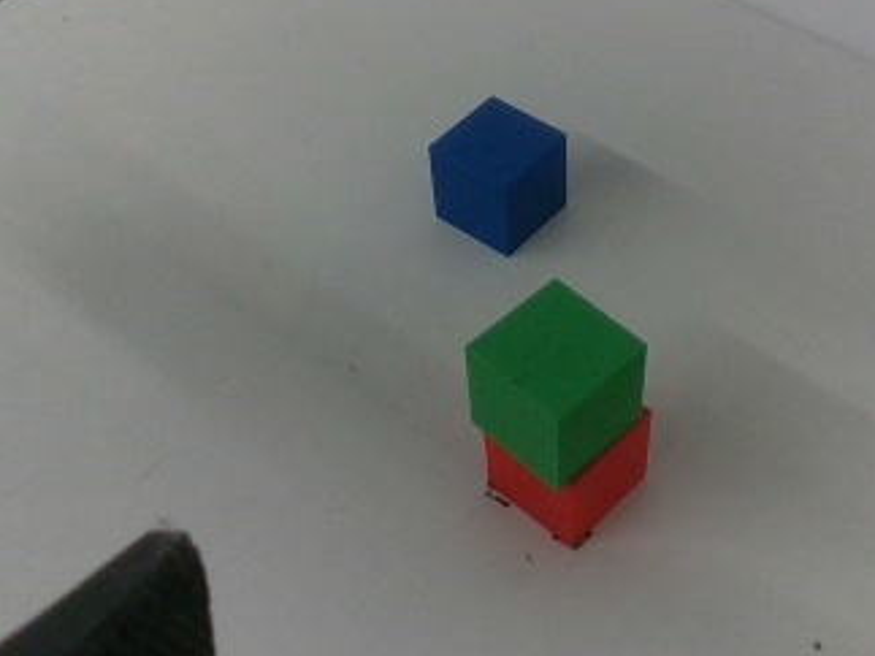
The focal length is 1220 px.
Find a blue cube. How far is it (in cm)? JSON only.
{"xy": [497, 155], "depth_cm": 59.3}
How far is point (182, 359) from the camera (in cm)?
57.7
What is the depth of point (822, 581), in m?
0.486
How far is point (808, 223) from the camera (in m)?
0.622
